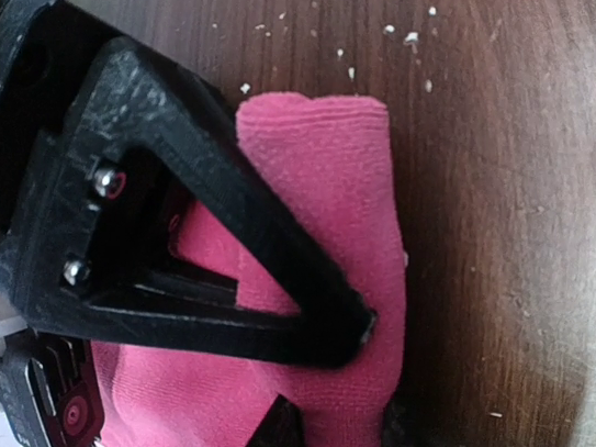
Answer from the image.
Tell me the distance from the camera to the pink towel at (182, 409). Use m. 0.109
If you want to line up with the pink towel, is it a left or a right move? left
